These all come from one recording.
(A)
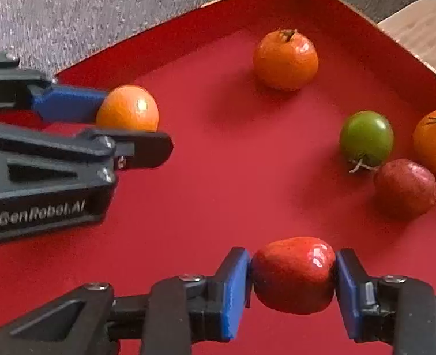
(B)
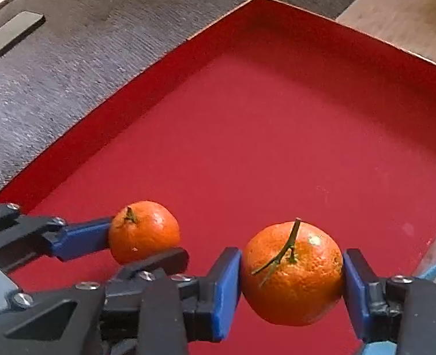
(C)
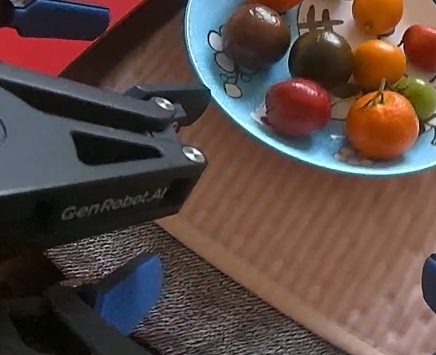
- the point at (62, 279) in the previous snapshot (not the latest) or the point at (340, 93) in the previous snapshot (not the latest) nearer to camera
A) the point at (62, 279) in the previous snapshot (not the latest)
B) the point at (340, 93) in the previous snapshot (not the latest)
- A)
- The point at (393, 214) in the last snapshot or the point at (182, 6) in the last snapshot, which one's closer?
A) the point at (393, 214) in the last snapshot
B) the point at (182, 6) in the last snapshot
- A)
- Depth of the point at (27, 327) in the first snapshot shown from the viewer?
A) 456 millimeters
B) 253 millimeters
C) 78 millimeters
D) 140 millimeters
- C)
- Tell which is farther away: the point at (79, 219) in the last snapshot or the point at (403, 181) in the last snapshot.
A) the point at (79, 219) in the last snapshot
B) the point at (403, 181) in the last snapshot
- B)
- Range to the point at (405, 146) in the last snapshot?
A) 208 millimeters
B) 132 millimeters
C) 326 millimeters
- A)
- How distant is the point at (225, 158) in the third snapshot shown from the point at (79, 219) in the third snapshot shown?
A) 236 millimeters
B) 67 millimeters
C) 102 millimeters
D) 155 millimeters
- D)
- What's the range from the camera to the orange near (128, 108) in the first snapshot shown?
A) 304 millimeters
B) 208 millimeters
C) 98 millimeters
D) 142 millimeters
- B)
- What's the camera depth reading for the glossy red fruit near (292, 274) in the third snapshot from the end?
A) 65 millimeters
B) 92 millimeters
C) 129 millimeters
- C)
